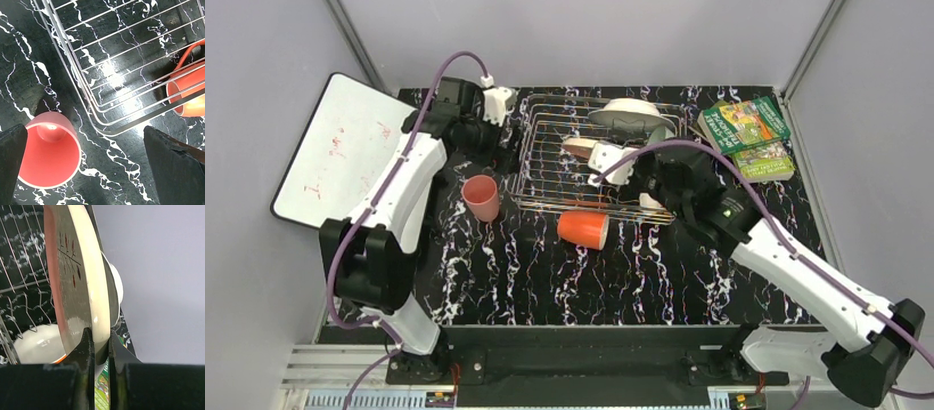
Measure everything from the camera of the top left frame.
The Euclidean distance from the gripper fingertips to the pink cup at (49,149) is 6.6 inches.
